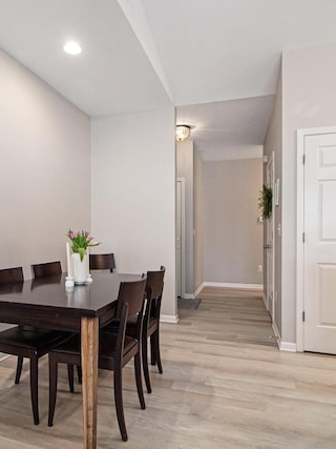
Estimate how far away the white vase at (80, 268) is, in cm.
228.9
